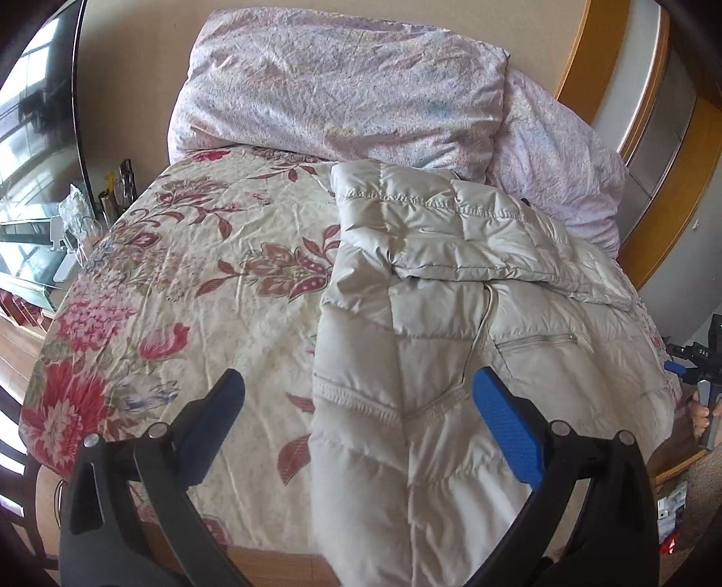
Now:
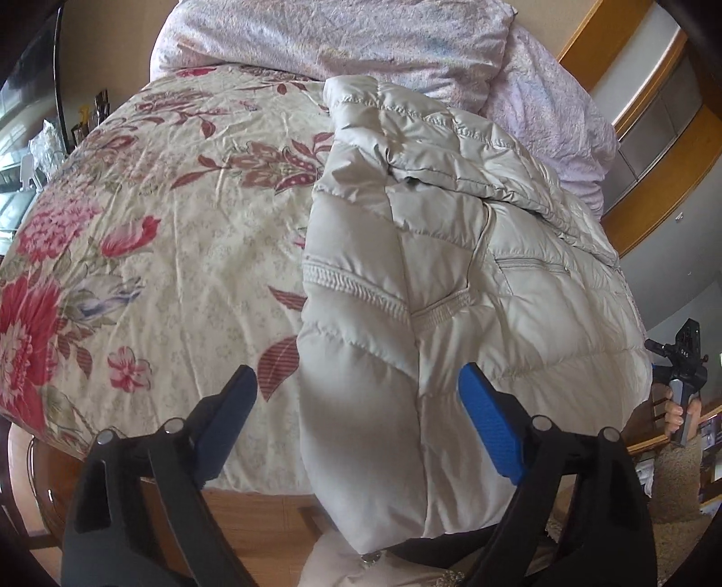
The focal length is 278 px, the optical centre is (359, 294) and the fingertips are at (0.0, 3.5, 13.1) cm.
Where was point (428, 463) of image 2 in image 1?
[414, 537]
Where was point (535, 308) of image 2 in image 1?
[533, 389]
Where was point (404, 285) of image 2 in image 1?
[398, 393]
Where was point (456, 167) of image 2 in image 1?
[457, 256]
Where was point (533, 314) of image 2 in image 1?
[531, 395]
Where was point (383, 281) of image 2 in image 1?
[379, 394]
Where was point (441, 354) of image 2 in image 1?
[429, 450]
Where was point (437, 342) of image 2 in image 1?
[427, 440]
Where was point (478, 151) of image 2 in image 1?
[480, 229]
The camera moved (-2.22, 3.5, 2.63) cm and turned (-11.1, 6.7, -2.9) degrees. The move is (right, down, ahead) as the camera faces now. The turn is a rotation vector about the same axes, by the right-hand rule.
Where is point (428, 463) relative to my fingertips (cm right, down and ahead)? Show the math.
In image 1: (414, 537)
Lens distortion: significant, but it mostly cancels in the depth
With the camera's turn undone = (414, 537) rotated by (11.1, -6.7, 2.9) degrees = (367, 454)
Shift in x = 367 - 428 = -61 px
Pixels from centre = 367 - 359 = 8 px
Depth = (focal length · move right - pixels from centre · move ahead) / shift = (278 · (-2.22) - 8 · 2.63) / (-61) = (-617.16 - 21.04) / (-61) = -638.2 / (-61) = 10.5 cm
Right of the camera ≈ 3.1 cm
Down from the camera ≈ 7.6 cm
Offset = (right, down, depth) - fingertips = (3.1, 7.6, 10.5) - (0.0, 3.5, 13.1) = (3.1, 4.1, -2.6) cm
Between the fingers? no
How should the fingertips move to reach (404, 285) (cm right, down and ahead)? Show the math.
In image 1: (398, 393)
Lens distortion: too large to triangulate
Depth by eye ≈ 15.3 cm
Right of the camera = (x - centre x) · depth / focal length = (404 - 359) · 15.3 / 278 = 2.5 cm
Down from the camera = (y - centre y) · depth / focal length = (285 - 294) · 15.3 / 278 = -0.5 cm
Offset = (right, down, depth) - fingertips = (2.5, -0.5, 15.3) - (0.0, 3.5, 13.1) = (2.5, -4.0, 2.2) cm
Between the fingers? no
